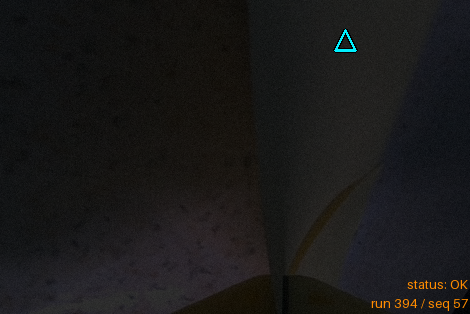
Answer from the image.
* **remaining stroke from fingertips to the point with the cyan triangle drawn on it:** 46 millimeters
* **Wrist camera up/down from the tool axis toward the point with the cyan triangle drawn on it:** up
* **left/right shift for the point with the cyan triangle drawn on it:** right by 16 millimeters
